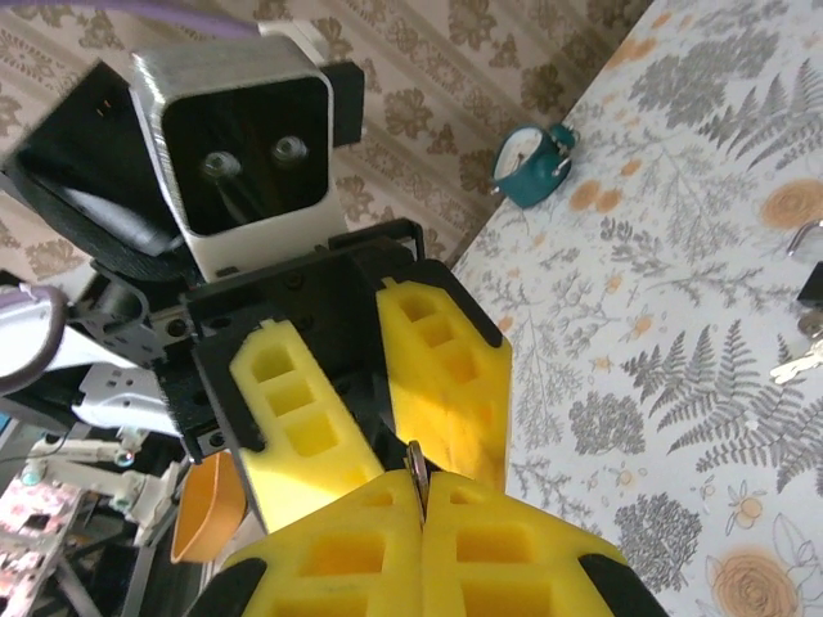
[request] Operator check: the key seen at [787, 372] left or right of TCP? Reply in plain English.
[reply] It's right for the key seen at [787, 372].
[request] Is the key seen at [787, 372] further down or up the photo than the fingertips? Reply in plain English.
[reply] In the photo, the key seen at [787, 372] appears further up.
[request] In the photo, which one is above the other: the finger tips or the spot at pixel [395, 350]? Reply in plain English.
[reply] In the photo, the spot at pixel [395, 350] is above the finger tips.
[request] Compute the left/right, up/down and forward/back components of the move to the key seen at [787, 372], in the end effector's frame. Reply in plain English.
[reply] Move the gripper 22.5 cm right, 9.0 cm down and 18.4 cm forward.
